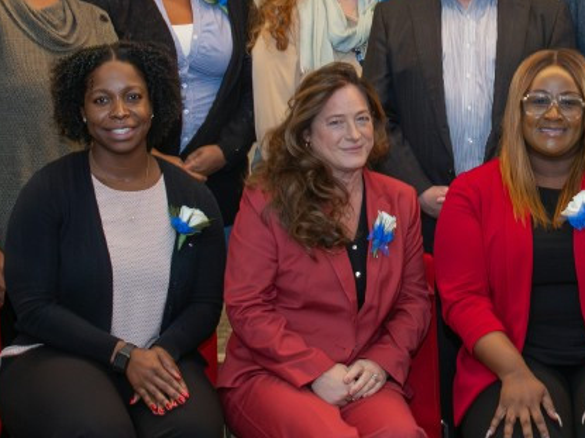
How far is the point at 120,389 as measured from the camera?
3888 mm

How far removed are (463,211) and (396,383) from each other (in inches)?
18.3

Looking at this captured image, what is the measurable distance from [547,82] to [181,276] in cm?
105

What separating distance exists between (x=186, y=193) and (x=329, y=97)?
0.46 meters

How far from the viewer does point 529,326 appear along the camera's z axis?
12.7 feet

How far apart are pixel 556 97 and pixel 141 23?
151 centimetres

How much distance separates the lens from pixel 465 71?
4509mm

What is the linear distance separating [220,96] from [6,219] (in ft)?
2.40

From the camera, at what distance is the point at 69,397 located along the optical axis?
3.75 meters

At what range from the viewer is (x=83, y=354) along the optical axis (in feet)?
12.8

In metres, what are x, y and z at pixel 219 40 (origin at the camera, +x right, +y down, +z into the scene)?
(-0.22, -0.54, 4.82)

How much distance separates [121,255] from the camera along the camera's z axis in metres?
3.98

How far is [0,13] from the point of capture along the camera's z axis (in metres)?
4.52

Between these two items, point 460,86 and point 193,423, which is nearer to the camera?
point 193,423

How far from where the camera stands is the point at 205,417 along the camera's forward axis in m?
3.81

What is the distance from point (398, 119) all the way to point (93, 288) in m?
1.09

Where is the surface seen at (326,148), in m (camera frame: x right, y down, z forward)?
(0.09, -0.18, 3.95)

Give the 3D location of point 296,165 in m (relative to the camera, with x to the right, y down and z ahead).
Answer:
(0.01, -0.13, 3.94)

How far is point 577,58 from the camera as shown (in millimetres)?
3858
